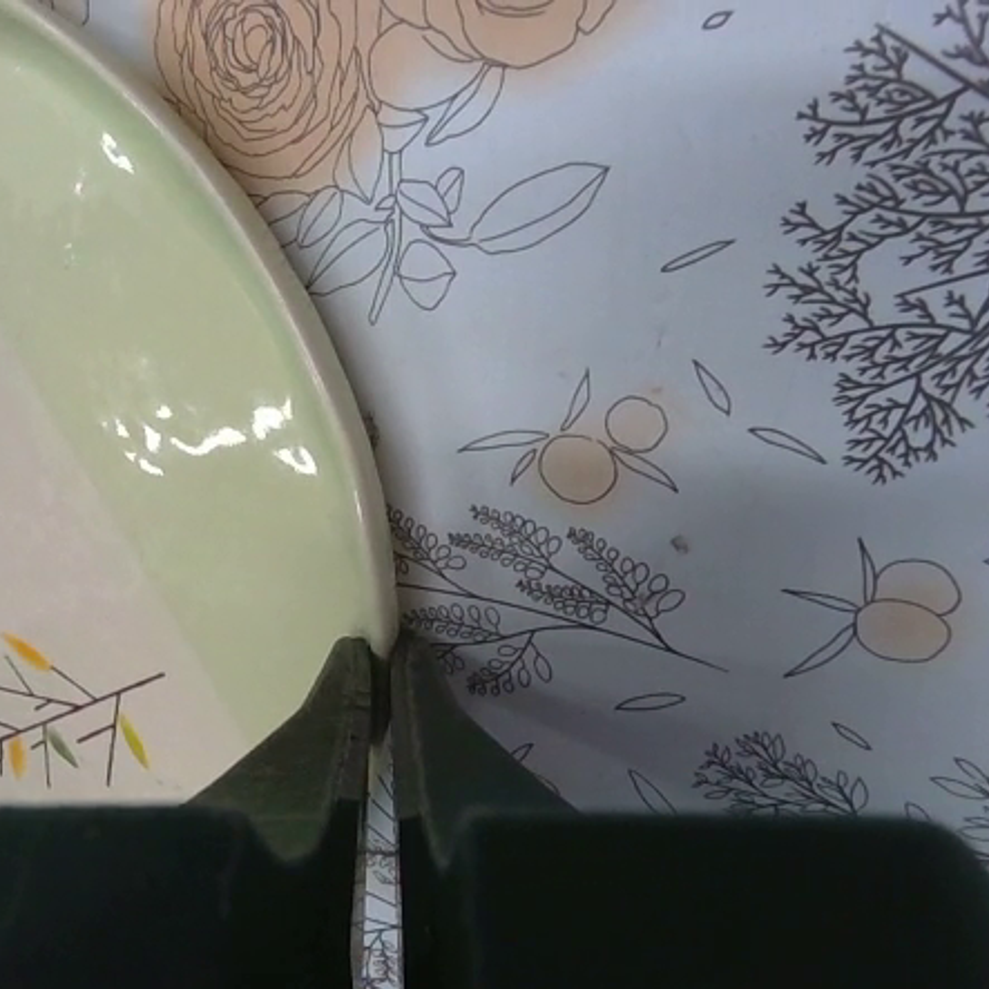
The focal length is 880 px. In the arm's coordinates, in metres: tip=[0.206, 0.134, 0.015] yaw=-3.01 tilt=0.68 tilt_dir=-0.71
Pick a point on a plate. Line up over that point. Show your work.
Plate: at (27, 463)
Going straight down, the gripper lands at: (394, 650)
Gap right in the picture ≈ -0.079 m
Gap up in the picture ≈ 0.025 m
Picture right, in the arm's axes = (cos(yaw), sin(yaw)) = (cos(-3.01), sin(-3.01)) = (-0.991, -0.131)
Picture up, in the arm's axes = (-sin(yaw), cos(yaw)) = (0.131, -0.991)
Move = gap right × picture right + gap up × picture up = -0.079 × (-0.991, -0.131) + 0.025 × (0.131, -0.991) = (0.082, -0.014) m
New position = tip + move = (0.206, 0.134) + (0.082, -0.014) = (0.288, 0.120) m
Distance to move = √(0.082² + (-0.014)²) = 0.083 m
Lined up before moving (within 0.02 m)? 0.083 ≥ 0.02, so no
